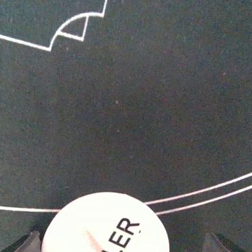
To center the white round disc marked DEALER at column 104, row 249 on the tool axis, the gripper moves 0.7 cm left and 0.1 cm down.
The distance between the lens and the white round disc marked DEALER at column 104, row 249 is 9.6 cm.
